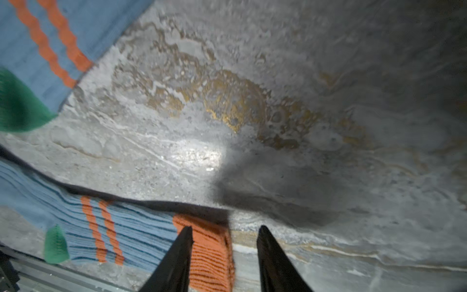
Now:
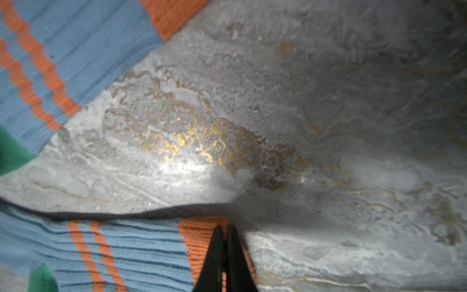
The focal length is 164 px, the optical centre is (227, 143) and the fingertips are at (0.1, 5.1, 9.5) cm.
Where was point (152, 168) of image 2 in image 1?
[158, 126]
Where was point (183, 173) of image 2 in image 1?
[187, 131]
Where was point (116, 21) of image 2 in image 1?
out of view
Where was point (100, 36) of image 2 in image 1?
out of view
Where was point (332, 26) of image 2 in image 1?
out of view
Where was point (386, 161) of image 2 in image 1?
[407, 114]
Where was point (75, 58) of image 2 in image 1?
[84, 10]
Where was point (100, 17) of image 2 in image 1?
out of view
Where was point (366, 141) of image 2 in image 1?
[385, 90]
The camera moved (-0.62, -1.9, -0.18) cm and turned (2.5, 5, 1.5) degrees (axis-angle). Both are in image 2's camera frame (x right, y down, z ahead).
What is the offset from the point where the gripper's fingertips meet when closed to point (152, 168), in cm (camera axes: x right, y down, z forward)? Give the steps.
Match in image 1: (158, 126)
Lens distortion: small
Corrected for the turn = (158, 126) rotated by (-2.5, -5, -1.5) degrees = (140, 135)
Shift in y = 135 - 168 = -33 px
Pixels from centre = 135 - 143 = -8 px
Depth = (focal length * move down - pixels from centre * move ahead) / shift = (164 * (-1.9) - (-8) * (-0.18)) / (-33) = (-311.6 - 1.44) / (-33) = -313.04 / (-33) = 9.5 cm
Right of the camera = (x - centre x) * depth / focal length = (152 - 227) * 9.5 / 164 = -4.3 cm
Down from the camera = (y - centre y) * depth / focal length = (168 - 143) * 9.5 / 164 = 1.4 cm
Offset = (right, down, depth) - fingertips = (-4.3, 1.4, 9.5) - (0.1, 5.1, 9.5) = (-4.4, -3.7, 0.0) cm
Is that point where the fingertips would close? no
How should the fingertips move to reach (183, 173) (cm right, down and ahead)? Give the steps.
Match in image 1: (187, 131)
Lens distortion: small, but non-square pixels can throw off triangulation
Depth by eye ≈ 10.1 cm
Right of the camera = (x - centre x) * depth / focal length = (183 - 227) * 10.1 / 164 = -2.7 cm
Down from the camera = (y - centre y) * depth / focal length = (173 - 143) * 10.1 / 164 = 1.8 cm
Offset = (right, down, depth) - fingertips = (-2.7, 1.8, 10.1) - (0.1, 5.1, 9.5) = (-2.8, -3.3, 0.6) cm
Is that point where the fingertips would close? no
